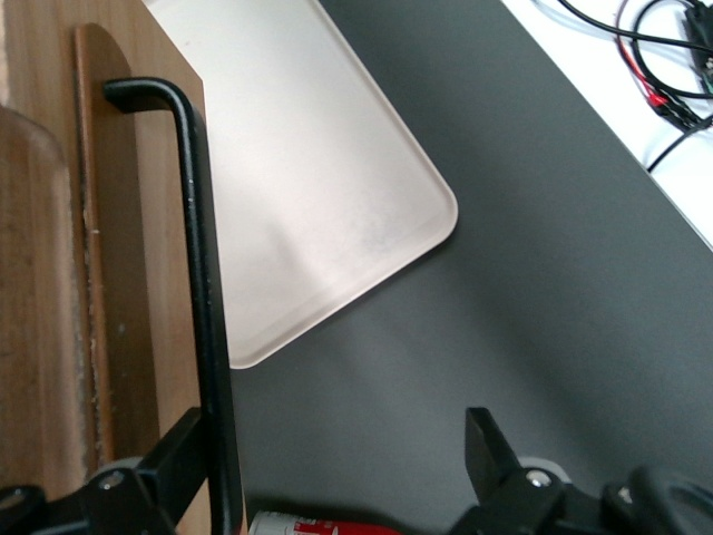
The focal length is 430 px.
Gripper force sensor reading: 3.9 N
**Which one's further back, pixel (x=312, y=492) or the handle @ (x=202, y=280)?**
pixel (x=312, y=492)

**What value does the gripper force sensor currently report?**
The gripper force sensor reports 3.9 N.

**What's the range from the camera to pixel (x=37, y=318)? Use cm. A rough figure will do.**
13 cm

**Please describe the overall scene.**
A wooden panel with a black handle stands at the left, next to a pale tray with rounded corners lying on a dark grey surface. Part of a red and white object and black gripper parts appear along the bottom edge. Black and red cables lie on a white surface in the upper right corner.

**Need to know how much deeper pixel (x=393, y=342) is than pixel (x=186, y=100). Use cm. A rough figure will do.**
26 cm

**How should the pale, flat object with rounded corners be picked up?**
It should be grasped securely by its thin edge and kept level while it is lifted.

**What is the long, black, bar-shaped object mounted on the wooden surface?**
A handle

